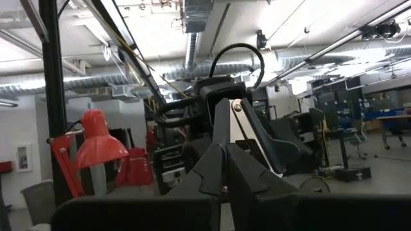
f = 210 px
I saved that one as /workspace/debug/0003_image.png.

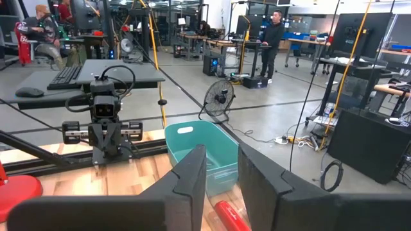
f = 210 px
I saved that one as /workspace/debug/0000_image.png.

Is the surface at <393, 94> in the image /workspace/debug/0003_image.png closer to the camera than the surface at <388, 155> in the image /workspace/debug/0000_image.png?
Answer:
no
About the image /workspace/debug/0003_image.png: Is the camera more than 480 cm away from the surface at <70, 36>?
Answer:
no
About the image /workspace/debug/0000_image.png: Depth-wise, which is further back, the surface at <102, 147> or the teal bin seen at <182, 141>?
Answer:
the teal bin seen at <182, 141>
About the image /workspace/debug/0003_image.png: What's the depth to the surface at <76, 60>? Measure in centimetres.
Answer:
approximately 414 cm
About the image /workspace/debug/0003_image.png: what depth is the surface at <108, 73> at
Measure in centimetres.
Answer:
approximately 438 cm
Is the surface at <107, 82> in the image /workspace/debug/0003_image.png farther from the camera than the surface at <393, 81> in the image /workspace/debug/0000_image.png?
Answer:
yes
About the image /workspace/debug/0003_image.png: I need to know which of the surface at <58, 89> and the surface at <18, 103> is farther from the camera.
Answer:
the surface at <18, 103>
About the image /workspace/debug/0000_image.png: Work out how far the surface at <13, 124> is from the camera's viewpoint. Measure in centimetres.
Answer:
approximately 252 cm
